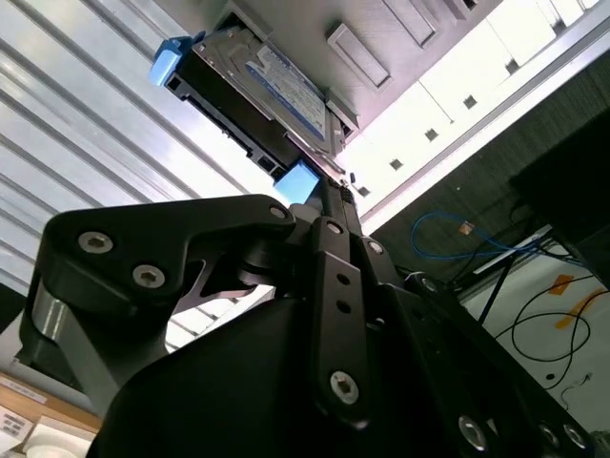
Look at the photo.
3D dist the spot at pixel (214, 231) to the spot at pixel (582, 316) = 1.666m.
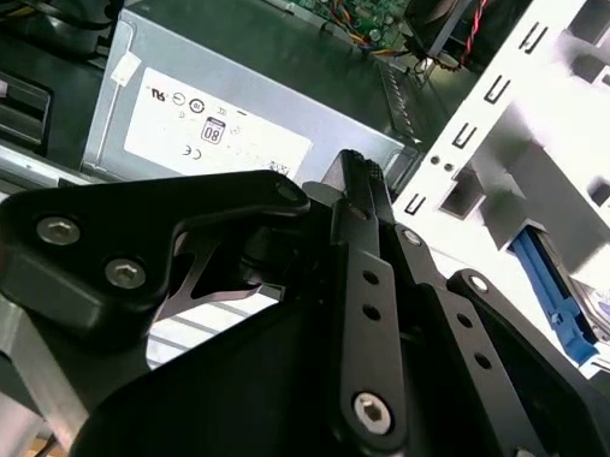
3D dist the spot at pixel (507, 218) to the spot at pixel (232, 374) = 0.360m.
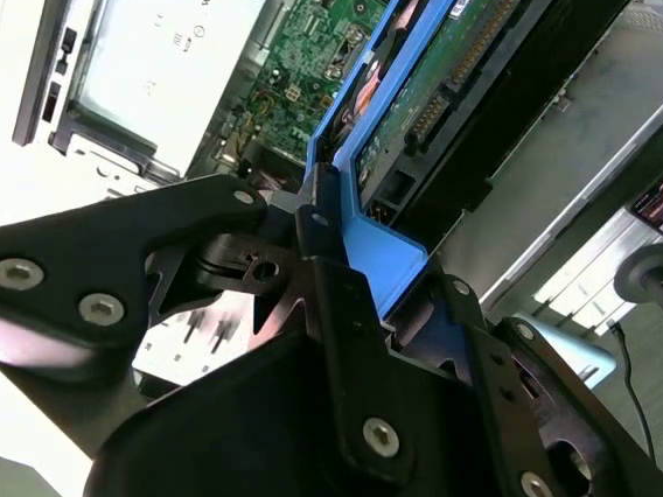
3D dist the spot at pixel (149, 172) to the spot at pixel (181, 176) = 0.021m.
